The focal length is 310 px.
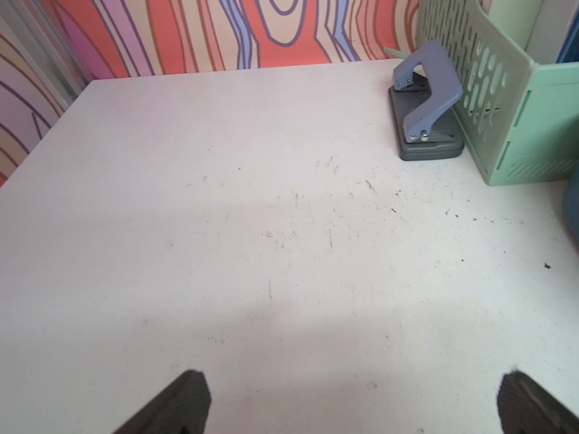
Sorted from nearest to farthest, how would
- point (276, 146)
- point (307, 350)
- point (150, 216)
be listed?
point (307, 350) < point (150, 216) < point (276, 146)

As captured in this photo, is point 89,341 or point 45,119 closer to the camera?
point 89,341

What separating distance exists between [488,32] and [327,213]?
0.171 m

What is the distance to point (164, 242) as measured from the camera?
0.245m

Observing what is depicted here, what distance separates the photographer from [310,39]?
39.6cm

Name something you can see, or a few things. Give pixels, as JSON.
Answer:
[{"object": "small grey-blue hole punch", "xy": [427, 102]}]

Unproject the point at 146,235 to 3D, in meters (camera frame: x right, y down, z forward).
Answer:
(-0.101, 0.013, 0.253)

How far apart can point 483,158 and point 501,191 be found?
28 millimetres

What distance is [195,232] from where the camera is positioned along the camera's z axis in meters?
0.246

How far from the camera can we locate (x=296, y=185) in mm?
258

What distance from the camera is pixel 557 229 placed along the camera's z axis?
183mm

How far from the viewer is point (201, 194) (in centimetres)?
27.2

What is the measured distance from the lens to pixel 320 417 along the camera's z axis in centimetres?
15.2

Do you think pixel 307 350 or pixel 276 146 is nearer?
pixel 307 350

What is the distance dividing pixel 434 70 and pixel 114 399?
0.298m

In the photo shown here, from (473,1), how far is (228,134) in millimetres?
241

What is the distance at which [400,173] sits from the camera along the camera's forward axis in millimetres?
244

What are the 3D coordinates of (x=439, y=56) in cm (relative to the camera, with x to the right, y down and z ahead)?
(12.9, -13.0, 24.5)
